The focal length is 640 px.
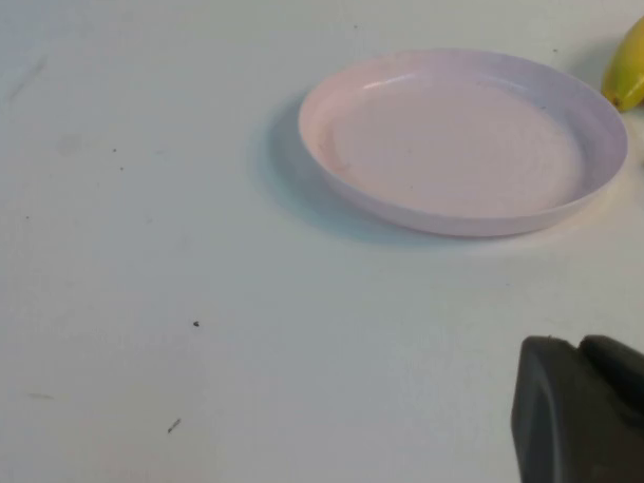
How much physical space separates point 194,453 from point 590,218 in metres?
0.229

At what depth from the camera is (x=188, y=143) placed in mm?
393

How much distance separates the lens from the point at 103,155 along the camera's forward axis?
15.14 inches

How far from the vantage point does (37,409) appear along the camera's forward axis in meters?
0.253

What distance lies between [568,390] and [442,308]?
0.201 metres

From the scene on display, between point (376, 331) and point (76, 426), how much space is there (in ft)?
0.415

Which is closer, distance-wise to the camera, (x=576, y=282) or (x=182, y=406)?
(x=182, y=406)

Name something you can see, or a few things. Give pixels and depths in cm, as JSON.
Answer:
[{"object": "pink plate", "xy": [466, 146], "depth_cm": 38.2}]

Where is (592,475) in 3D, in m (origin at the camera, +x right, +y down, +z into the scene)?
(0.028, 0.024, 0.067)

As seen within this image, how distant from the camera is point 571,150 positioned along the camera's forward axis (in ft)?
1.226

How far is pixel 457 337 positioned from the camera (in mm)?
276

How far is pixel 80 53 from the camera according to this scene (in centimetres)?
48.7

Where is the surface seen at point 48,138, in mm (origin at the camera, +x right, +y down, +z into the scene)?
(-170, -64, 400)

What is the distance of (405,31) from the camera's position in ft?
1.668

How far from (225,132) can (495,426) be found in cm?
24.6

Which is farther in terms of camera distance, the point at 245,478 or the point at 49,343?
the point at 49,343

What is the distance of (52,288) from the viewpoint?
0.994ft

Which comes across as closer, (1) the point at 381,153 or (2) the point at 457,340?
(2) the point at 457,340
